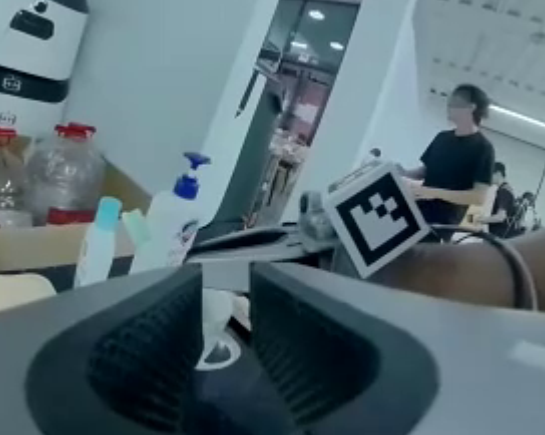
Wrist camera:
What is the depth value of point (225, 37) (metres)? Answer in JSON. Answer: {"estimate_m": 0.743}
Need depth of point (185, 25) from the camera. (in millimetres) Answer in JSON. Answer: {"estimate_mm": 801}
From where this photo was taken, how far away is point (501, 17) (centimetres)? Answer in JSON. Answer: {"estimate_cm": 215.2}
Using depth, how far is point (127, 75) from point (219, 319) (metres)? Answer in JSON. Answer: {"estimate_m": 0.995}
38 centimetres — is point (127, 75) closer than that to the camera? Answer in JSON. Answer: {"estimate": false}
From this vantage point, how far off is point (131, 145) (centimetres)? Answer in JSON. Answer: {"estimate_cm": 94.7}
